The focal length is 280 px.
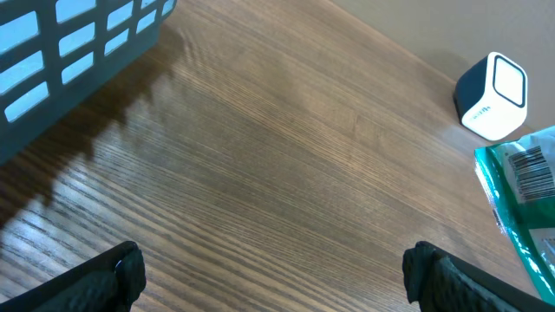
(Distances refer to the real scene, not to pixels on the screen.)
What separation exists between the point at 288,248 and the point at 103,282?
0.528ft

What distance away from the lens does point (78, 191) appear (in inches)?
7.15

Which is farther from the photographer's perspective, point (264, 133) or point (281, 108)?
point (281, 108)

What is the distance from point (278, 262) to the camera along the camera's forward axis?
0.213 metres

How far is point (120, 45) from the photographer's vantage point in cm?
19.9

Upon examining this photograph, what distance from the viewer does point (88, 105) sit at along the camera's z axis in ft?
0.708

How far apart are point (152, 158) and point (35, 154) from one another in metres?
0.070

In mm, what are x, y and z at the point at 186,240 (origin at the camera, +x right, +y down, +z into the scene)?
(-64, 57, 193)

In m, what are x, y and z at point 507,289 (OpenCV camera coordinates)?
(0.051, 0.029, 0.061)

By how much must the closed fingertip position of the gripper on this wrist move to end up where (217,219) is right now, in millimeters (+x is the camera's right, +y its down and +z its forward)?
(-45, 13, 115)

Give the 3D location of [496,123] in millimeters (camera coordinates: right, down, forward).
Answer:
(359, -55, 458)

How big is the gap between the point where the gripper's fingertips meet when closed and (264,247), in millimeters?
124

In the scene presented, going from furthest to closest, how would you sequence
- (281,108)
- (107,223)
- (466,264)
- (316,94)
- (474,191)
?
(474,191) > (316,94) > (281,108) > (107,223) > (466,264)

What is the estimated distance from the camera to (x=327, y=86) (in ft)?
1.203

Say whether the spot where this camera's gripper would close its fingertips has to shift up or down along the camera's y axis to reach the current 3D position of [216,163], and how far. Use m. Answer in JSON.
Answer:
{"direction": "up", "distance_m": 0.028}

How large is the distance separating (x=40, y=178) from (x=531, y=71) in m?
0.750

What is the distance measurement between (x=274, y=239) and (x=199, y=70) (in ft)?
0.599

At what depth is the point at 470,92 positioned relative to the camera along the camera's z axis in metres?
0.477

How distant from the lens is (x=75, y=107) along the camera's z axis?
8.30 inches

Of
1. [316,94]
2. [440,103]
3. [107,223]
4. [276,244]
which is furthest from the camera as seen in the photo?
[440,103]

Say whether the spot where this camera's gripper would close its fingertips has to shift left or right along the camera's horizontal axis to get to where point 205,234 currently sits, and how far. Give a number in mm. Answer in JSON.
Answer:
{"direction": "left", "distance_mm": 51}

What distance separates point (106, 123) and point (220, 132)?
9.0 centimetres

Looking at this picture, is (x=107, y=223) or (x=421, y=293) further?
(x=107, y=223)

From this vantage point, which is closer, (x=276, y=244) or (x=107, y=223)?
(x=107, y=223)

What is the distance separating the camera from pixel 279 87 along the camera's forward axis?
32.5 centimetres

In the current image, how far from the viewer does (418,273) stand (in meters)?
0.091

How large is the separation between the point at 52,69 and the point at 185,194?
0.360ft
